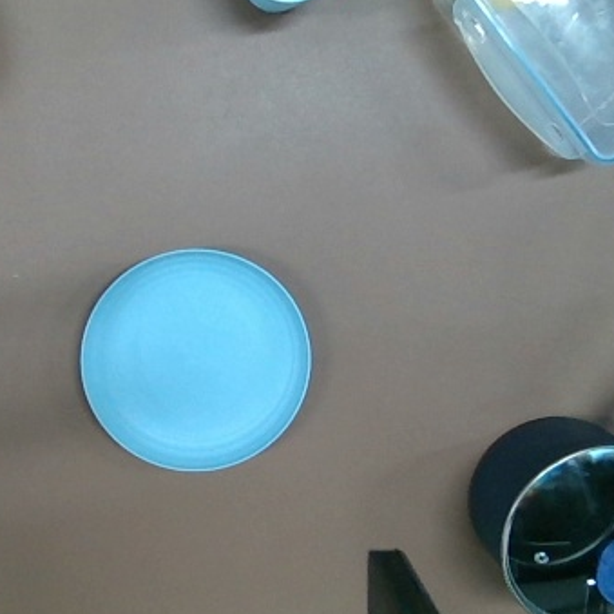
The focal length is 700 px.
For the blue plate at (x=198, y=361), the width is 20.4 cm.
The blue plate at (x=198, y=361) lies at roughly 62.6 cm from the camera.
